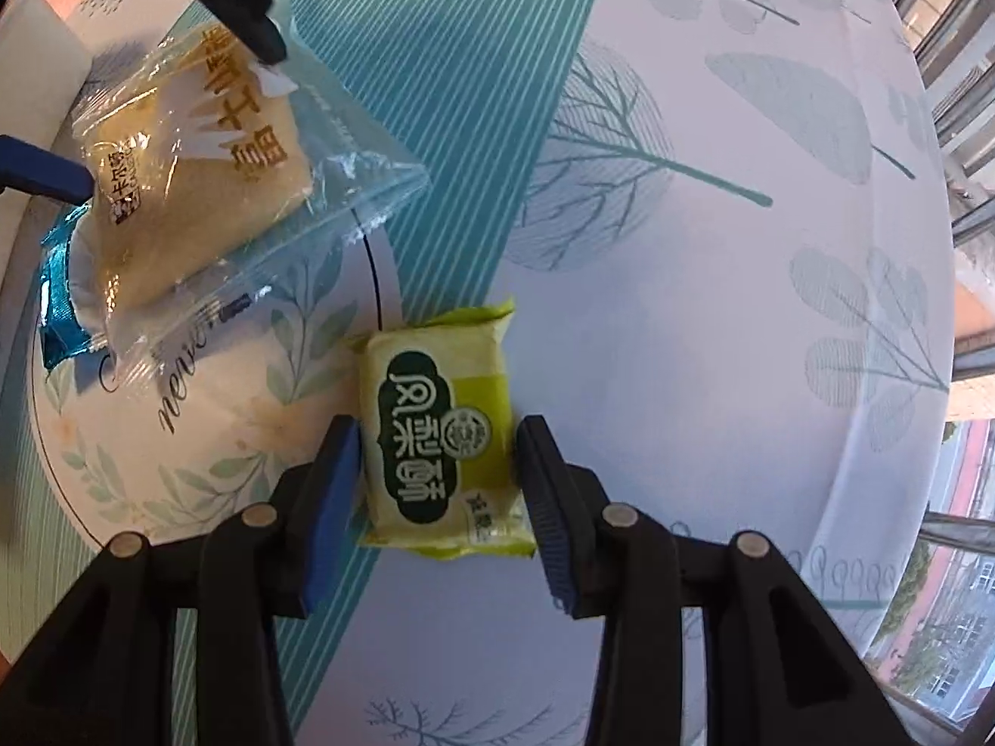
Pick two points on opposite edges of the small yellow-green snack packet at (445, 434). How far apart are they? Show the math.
Physical size ~ 3.7 cm
Opposite edges: (365, 442), (513, 429)
Apparent size = sqrt((513 - 365)**2 + (442 - 429)**2) = 149 px
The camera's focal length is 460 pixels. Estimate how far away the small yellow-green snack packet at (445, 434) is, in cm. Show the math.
Depth = focal length * physical size / apparent size = 460 * 3.7 / 149 = 11.4 cm
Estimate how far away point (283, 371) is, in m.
0.145
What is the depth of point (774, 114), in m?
0.136
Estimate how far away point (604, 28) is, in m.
0.156
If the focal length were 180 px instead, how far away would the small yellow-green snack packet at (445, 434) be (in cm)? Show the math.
Depth = focal length * physical size / apparent size = 180 * 3.7 / 149 = 4.5 cm
